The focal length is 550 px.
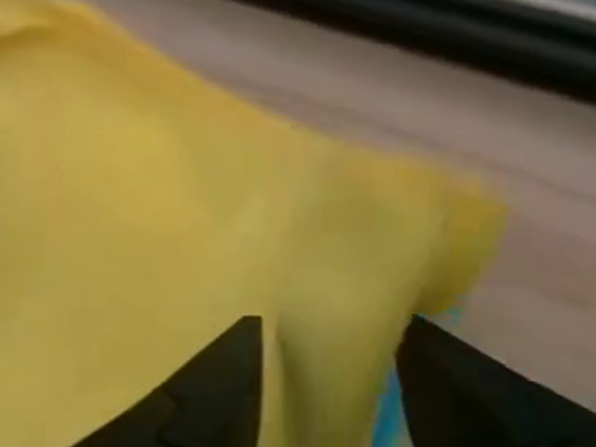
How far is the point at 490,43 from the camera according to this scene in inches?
8.19

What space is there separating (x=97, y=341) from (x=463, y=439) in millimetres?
156

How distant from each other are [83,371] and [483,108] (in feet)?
0.586

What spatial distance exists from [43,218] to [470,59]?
18.2cm

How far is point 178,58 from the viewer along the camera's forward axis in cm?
24.7

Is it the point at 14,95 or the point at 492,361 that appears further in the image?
the point at 14,95

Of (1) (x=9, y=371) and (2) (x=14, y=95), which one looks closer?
(1) (x=9, y=371)

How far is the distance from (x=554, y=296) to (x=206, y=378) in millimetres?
146

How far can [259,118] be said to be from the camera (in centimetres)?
22.5

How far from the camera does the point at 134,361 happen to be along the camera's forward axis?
0.638ft

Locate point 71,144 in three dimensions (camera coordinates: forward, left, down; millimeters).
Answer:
(229, 95, -33)

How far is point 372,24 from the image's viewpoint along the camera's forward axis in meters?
0.231

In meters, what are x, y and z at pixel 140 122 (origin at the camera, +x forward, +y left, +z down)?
(0.229, 0.066, -0.042)

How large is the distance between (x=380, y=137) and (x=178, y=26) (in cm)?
11.2

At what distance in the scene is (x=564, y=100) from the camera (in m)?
0.206

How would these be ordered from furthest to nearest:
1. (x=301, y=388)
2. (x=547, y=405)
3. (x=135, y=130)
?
(x=135, y=130) → (x=301, y=388) → (x=547, y=405)

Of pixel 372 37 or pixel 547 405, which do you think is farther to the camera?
pixel 372 37

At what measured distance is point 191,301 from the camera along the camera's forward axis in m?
0.198

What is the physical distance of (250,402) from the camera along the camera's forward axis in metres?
0.083

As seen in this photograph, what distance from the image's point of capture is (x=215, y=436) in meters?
0.061

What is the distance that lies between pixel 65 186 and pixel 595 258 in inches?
7.89

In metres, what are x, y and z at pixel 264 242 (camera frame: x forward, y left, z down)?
(0.199, 0.012, 0.007)

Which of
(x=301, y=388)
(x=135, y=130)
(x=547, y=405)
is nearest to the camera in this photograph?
(x=547, y=405)
